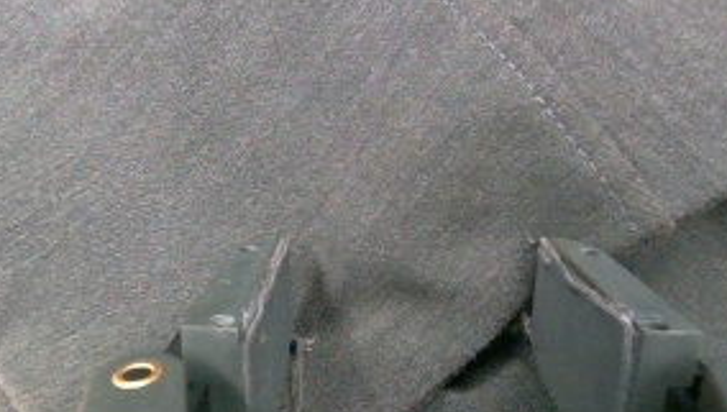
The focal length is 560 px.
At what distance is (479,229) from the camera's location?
100mm

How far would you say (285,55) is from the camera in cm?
12.1

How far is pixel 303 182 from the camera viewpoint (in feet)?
0.354

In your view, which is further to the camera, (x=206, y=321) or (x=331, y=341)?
(x=331, y=341)

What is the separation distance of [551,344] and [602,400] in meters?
0.015

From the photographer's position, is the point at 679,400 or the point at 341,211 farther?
the point at 341,211

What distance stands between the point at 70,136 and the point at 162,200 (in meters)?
0.029

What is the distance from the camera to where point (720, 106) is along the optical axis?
0.340 feet

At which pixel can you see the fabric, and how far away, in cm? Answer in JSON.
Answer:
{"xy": [415, 344], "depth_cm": 9.7}

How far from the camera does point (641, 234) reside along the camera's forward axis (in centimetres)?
9.8

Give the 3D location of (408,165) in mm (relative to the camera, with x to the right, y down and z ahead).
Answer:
(8, -8, 105)

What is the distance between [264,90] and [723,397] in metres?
0.095

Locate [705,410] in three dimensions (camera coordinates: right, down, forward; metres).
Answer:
(0.040, 0.024, 0.063)

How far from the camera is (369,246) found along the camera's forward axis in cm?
10.2

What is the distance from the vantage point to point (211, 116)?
4.61 inches

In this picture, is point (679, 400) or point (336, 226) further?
point (336, 226)

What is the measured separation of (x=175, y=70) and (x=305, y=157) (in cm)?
3.8

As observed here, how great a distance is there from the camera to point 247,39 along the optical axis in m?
0.124
